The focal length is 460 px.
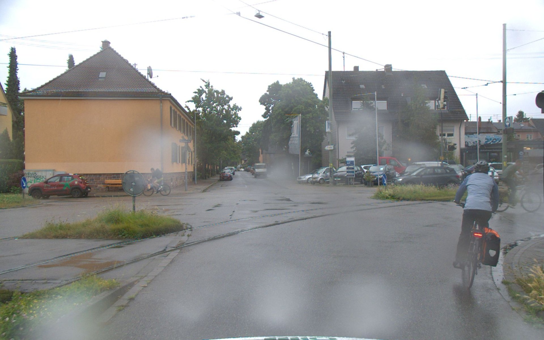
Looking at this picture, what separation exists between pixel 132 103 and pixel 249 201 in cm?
1720

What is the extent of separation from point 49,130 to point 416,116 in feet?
126

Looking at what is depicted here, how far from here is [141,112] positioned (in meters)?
34.0

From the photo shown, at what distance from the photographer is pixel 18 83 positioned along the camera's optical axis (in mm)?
64137

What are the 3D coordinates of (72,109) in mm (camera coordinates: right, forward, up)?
(-14992, 33590, 4039)

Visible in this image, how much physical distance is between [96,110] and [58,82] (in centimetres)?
393

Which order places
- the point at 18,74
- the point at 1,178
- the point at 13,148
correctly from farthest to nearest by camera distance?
the point at 18,74 > the point at 13,148 > the point at 1,178

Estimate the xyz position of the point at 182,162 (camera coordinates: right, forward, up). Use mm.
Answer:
(-8676, 42037, 444)

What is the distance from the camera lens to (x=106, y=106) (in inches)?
1332

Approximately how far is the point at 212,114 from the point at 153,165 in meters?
28.7

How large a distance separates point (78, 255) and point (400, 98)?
162 ft

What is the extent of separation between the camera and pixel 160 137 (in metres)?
34.2

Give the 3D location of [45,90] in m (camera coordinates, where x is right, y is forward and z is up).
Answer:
(-16.95, 33.58, 5.40)

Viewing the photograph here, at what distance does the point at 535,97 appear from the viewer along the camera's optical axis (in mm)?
7637

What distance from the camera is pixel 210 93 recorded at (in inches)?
2303

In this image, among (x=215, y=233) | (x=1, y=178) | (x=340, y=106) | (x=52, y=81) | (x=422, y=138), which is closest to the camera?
(x=215, y=233)

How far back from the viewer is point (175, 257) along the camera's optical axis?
799 centimetres

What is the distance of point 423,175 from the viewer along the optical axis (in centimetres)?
2738

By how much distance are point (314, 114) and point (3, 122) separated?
106 ft

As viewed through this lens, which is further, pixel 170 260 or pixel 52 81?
pixel 52 81

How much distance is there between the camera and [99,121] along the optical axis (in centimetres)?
3378

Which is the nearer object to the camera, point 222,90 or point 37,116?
point 37,116
